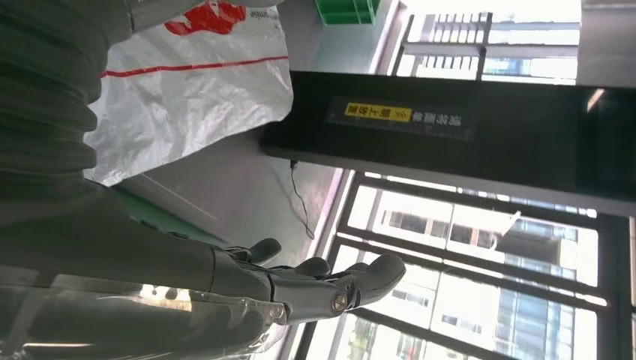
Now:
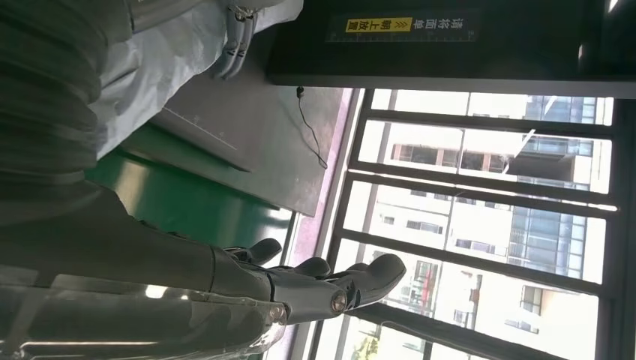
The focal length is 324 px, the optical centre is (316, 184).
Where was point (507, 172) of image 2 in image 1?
[495, 248]
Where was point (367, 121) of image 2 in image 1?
[360, 187]
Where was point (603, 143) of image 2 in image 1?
[588, 232]
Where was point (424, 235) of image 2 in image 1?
[409, 307]
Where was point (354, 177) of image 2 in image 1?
[342, 241]
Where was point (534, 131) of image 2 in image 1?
[520, 214]
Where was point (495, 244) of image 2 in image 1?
[481, 325]
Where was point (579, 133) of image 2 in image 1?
[564, 221]
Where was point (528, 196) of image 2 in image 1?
[515, 279]
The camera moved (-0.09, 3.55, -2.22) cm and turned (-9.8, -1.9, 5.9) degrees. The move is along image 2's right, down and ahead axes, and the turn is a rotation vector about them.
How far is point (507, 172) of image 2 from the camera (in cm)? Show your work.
Match in image 1: (495, 248)
Lens distortion: small
With the camera's turn undone = (495, 248) rotated by (9.8, 1.9, -5.9) degrees = (509, 173)
Parallax in x = 509 - 507 = 2 px, too small to triangulate
Estimated depth: about 218.0 cm
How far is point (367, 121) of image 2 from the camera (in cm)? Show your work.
Match in image 1: (360, 187)
Lens distortion: small
With the camera's turn undone = (360, 187) rotated by (9.8, 1.9, -5.9) degrees = (369, 126)
Parallax in y = 126 - 121 = 5 px, too small to triangulate
Estimated depth: about 269.4 cm
